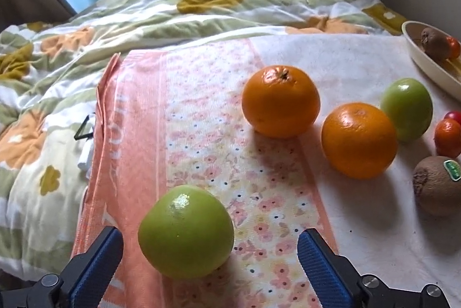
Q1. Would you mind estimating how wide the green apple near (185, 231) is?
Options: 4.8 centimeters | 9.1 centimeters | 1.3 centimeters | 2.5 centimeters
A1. 4.8 centimeters

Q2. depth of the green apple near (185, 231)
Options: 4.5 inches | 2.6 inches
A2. 4.5 inches

